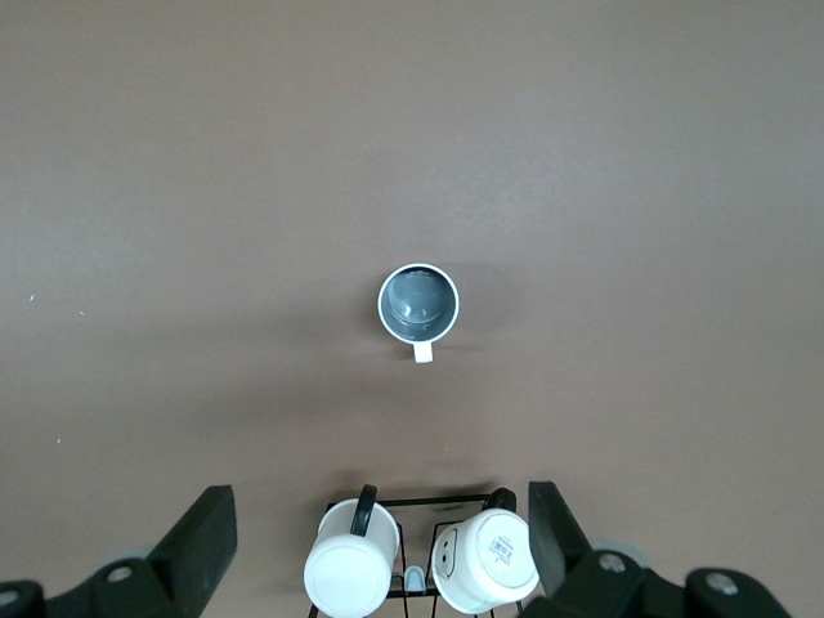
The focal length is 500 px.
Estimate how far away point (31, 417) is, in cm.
63.7
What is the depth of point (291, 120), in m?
0.578
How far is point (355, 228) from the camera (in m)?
0.595
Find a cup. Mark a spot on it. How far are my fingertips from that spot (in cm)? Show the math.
Where the fingertips would meet: pixel (382, 492), depth ≈ 16.4 cm
Cup: pixel (348, 572), depth ≈ 48.6 cm
Forward = object depth − fingertip depth = 48.6 − 16.4 = 32.2 cm
Right of the fingertips ≈ -5.5 cm
Down from the fingertips ≈ 19.7 cm
Distance = √(forward² + right² + down²) = √(32.2² + (-5.5)² + 19.7²) = 38.1 cm
